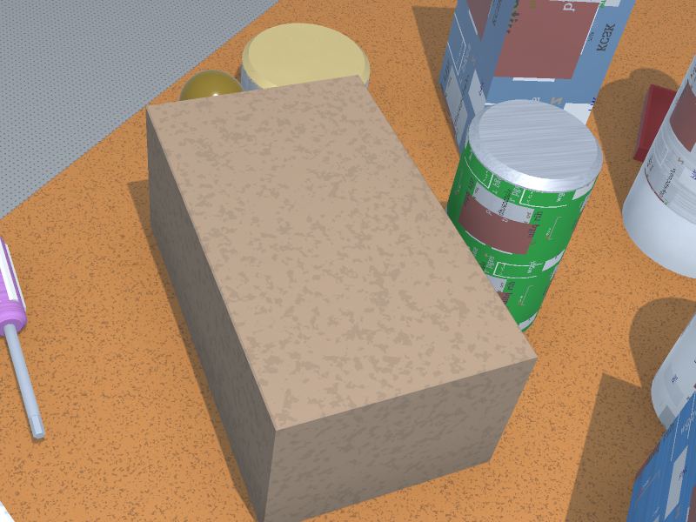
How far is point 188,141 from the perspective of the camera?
462mm

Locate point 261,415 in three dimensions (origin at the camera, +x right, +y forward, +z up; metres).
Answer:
(-0.035, 0.377, -0.062)

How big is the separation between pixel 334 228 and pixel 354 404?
9.7 cm

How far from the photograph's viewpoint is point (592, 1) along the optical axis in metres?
0.521

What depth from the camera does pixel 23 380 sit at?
17.62 inches

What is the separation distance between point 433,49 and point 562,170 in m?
0.293

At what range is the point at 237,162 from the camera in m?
0.457

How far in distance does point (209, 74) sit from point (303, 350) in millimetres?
253

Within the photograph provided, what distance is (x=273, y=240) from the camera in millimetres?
425

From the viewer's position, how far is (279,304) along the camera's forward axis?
1.312 ft

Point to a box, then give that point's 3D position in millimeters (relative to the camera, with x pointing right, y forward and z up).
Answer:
[327, 297], at (-9, 406, -16)

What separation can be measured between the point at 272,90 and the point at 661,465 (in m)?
0.270

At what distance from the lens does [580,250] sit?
0.574m

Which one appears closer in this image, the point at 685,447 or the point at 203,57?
the point at 685,447

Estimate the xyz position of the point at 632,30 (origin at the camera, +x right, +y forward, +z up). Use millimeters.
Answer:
(230, 751, 185)

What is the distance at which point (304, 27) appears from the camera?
635 mm

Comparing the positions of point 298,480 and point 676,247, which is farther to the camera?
point 676,247
